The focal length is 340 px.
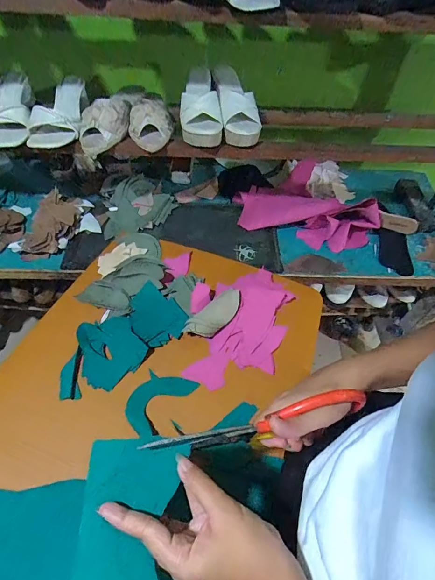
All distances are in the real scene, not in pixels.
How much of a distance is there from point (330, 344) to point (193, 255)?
94.8cm

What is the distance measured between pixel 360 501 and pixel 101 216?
88.7 cm

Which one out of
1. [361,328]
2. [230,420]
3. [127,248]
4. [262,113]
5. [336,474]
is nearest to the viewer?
[336,474]

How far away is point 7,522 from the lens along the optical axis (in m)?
0.455

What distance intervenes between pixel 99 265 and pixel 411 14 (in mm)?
697

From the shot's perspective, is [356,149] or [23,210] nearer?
[356,149]

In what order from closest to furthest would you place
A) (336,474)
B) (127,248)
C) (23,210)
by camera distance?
(336,474)
(127,248)
(23,210)

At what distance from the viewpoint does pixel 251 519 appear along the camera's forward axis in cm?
25.6

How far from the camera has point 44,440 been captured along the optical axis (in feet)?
1.672

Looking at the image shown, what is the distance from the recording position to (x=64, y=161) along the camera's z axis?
1028 millimetres

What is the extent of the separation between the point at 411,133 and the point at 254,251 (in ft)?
1.668

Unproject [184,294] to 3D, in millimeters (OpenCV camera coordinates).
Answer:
(-64, 9, 652)

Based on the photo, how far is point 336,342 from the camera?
1485mm

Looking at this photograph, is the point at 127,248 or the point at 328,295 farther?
the point at 328,295

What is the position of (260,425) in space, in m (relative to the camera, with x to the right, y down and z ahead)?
(0.040, 0.127, 0.317)

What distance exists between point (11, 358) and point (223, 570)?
19.97 inches

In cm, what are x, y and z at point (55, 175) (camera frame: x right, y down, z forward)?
(-50.8, -35.9, 106.4)

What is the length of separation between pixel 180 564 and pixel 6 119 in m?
0.836

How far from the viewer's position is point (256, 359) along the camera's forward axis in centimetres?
58.7

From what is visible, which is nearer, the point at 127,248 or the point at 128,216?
the point at 127,248

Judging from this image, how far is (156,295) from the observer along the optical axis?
0.637 m

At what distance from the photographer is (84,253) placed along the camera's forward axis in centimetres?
88.8

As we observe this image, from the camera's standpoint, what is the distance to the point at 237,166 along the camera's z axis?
42.11 inches
